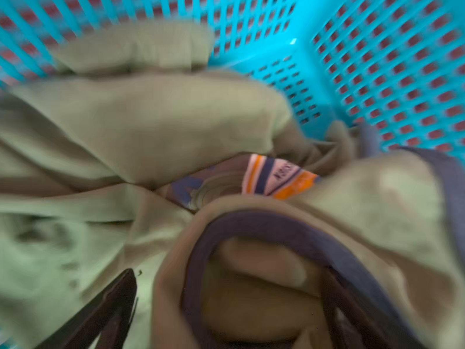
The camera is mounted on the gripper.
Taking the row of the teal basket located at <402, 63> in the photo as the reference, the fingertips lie below it.
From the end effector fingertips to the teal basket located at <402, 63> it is 0.190 meters.
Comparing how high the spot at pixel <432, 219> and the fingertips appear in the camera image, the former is higher.
